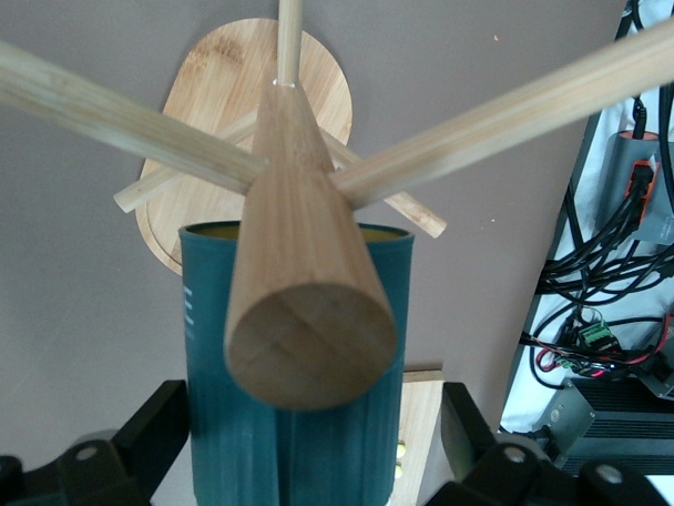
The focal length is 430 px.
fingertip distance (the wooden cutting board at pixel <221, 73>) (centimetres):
23.4
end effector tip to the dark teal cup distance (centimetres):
6.0
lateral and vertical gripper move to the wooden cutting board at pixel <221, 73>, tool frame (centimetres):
left: 7.3, up: 16.8
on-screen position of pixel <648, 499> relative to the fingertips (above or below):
below
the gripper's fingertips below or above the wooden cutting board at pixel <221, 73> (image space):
below
